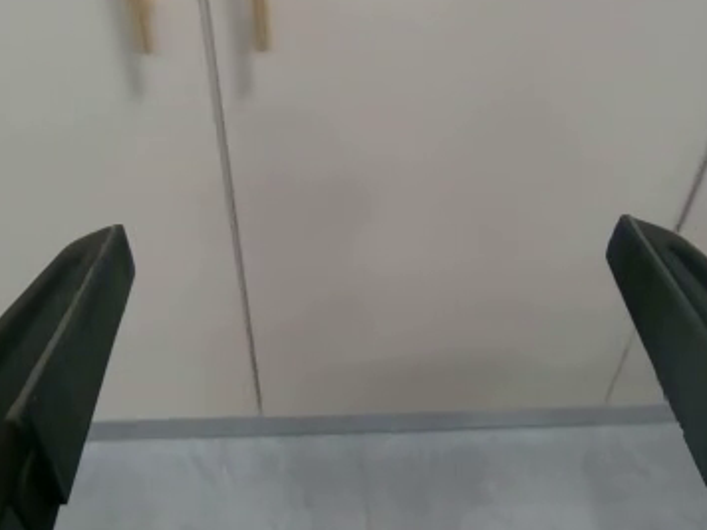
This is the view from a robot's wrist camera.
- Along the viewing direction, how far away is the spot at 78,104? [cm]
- Somewhere near 46.1 centimeters.
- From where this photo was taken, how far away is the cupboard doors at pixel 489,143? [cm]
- Its depth is about 51.2 centimeters.
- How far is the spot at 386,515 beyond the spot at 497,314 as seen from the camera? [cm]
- By about 10.3 centimeters.
